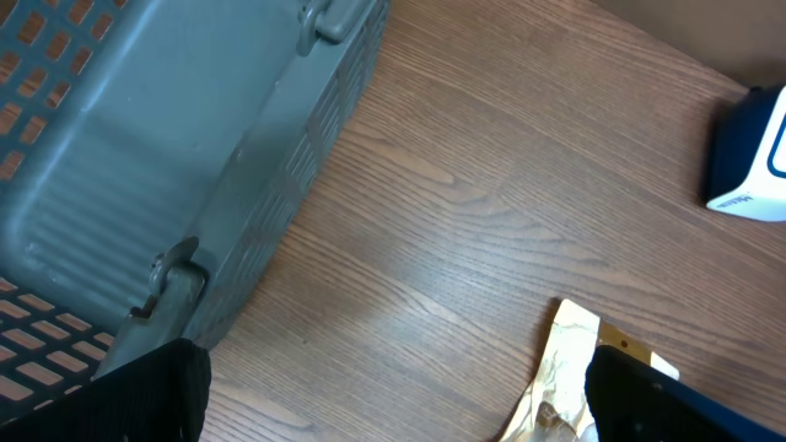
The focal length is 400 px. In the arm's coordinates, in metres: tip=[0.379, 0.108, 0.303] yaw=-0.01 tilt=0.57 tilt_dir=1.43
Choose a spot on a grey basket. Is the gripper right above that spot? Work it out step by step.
Grey basket: at (178, 100)
Going straight down, the gripper lands at: (368, 287)
Gap right in the picture ~ -0.192 m
Gap up in the picture ~ 0.185 m
Picture right, in the arm's axes = (cos(yaw), sin(yaw)) = (cos(-0.01), sin(-0.01)) = (1.000, -0.010)
Picture up, in the arm's axes = (-sin(yaw), cos(yaw)) = (0.010, 1.000)
Move = gap right * picture right + gap up * picture up = -0.192 * (1.000, -0.010) + 0.185 * (0.010, 1.000) = (-0.190, 0.187) m
Target = tip + move = (0.379, 0.108) + (-0.190, 0.187) = (0.189, 0.295) m
Distance to move = sqrt((-0.190)**2 + 0.187**2) = 0.267 m
Lined up (within 0.02 m)? 0.267 >= 0.02, so no
